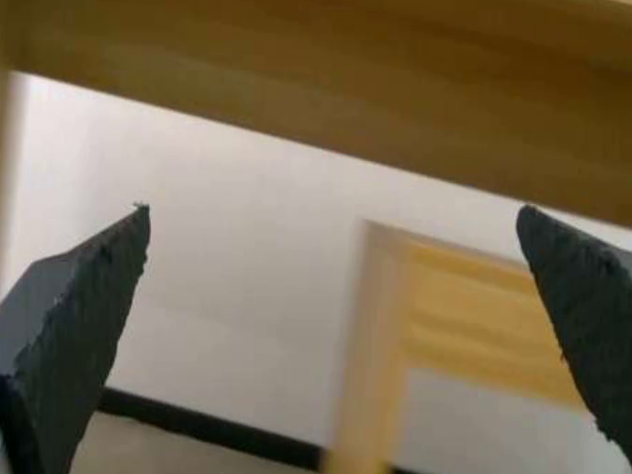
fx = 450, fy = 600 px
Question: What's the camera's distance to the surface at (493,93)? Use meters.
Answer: Roughly 0.756 m.

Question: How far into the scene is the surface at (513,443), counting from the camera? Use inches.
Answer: Somewhere near 44.6 in.

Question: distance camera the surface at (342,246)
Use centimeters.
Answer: I'd estimate 106.9 cm.

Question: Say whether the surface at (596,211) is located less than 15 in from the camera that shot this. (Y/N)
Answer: N

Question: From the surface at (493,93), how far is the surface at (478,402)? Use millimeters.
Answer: Roughly 613 mm in a straight line.

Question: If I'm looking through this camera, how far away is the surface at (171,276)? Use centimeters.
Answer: 106.2 cm.

